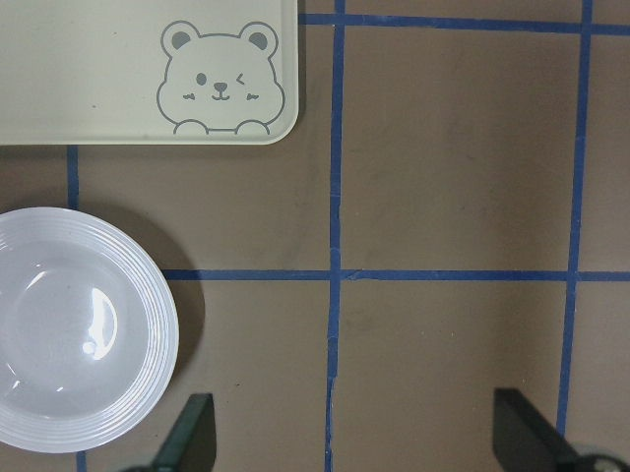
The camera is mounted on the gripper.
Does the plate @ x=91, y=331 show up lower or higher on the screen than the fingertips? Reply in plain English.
The plate @ x=91, y=331 is higher in the 2D image.

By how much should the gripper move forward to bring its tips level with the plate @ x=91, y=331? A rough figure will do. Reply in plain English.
Ignoring sideways offset, the plate @ x=91, y=331 is ahead of the fingertips along the gripper's axis by 26 cm.

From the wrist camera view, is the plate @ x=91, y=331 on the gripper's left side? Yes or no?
yes

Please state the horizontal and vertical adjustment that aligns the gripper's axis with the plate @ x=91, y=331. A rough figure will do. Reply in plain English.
In the gripper frame, pointing the fingers straight at the plate @ x=91, y=331 calls for a shift of 23 cm to the left and 6 cm down.

